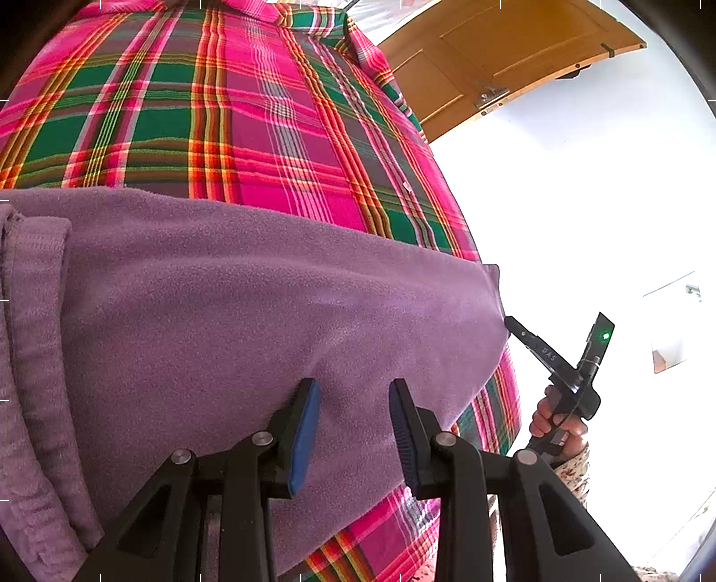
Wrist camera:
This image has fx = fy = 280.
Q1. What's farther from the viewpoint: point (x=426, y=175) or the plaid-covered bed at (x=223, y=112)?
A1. point (x=426, y=175)

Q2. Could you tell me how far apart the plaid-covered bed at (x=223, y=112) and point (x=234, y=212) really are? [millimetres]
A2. 105

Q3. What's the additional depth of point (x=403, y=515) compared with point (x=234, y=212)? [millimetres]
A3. 28

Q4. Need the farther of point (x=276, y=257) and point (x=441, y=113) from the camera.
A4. point (x=441, y=113)

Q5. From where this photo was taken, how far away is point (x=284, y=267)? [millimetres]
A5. 125

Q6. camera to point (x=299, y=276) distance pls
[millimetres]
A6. 130

